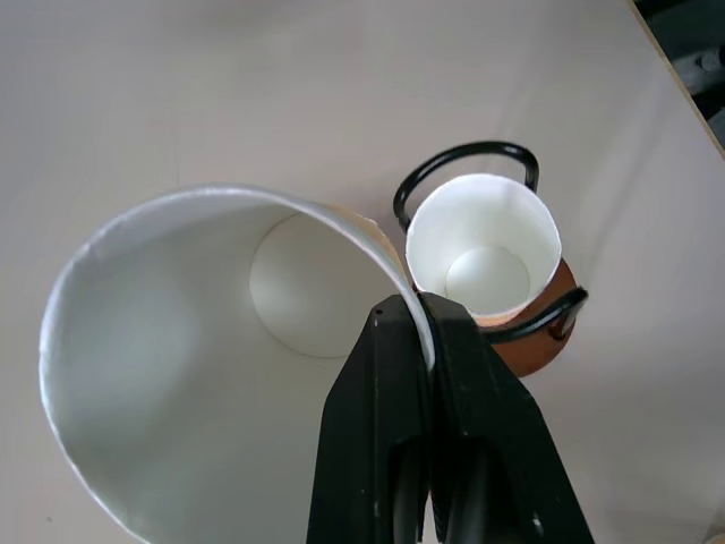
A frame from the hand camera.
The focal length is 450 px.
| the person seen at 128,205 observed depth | Not visible. |
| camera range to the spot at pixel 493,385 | 6 cm. |
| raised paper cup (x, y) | 204,374 |
